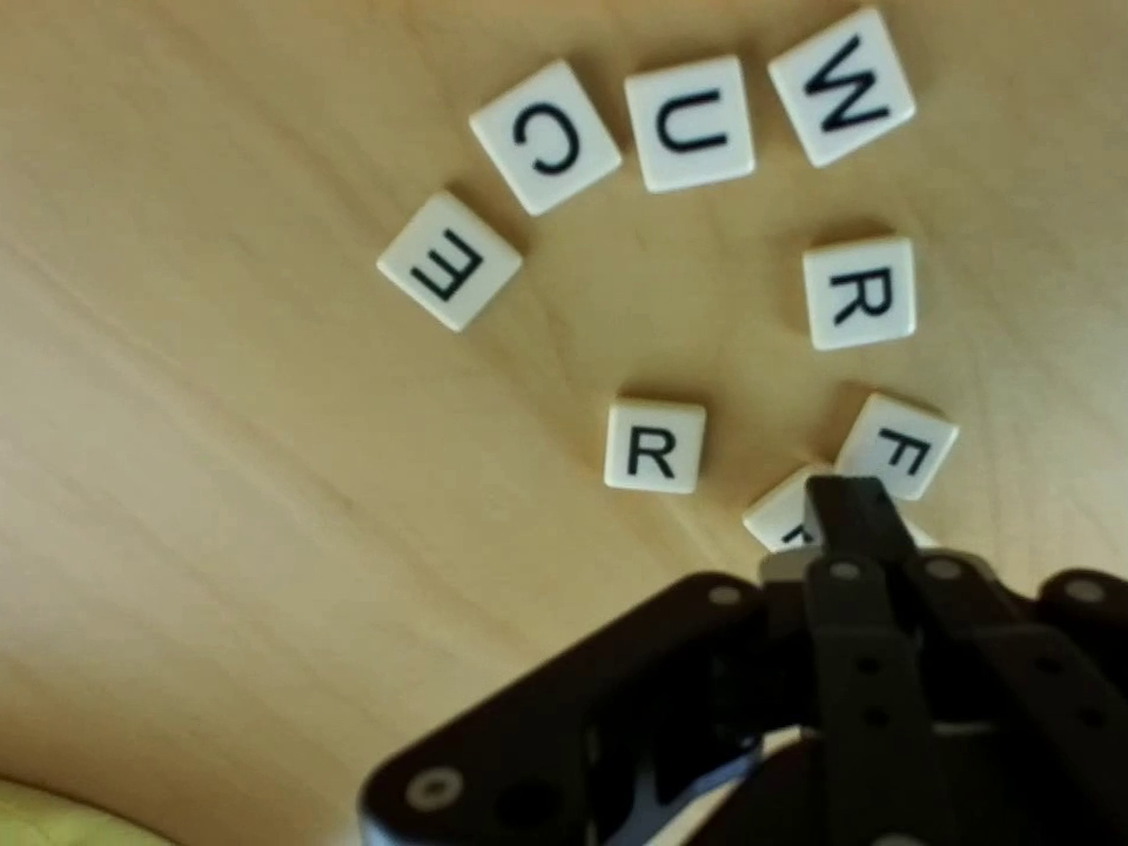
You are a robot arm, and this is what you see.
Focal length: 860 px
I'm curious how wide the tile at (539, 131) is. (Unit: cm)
I'd estimate 1.9 centimeters.
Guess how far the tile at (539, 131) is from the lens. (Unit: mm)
Depth: 141 millimeters.
